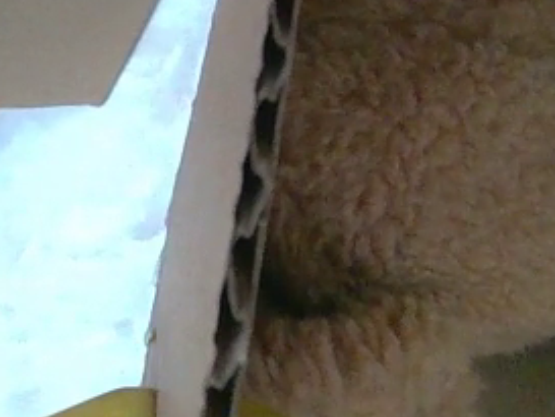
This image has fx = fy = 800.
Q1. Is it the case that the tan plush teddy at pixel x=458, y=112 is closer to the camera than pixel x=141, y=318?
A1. yes

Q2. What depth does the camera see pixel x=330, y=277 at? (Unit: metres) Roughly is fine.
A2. 0.17 metres

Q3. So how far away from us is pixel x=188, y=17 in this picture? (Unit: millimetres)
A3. 369 millimetres

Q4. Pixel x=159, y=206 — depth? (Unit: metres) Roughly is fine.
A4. 0.39 metres

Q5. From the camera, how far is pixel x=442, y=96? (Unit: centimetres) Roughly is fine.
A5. 16 centimetres

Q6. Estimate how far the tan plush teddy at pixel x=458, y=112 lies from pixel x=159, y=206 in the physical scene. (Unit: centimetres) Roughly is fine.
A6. 24 centimetres

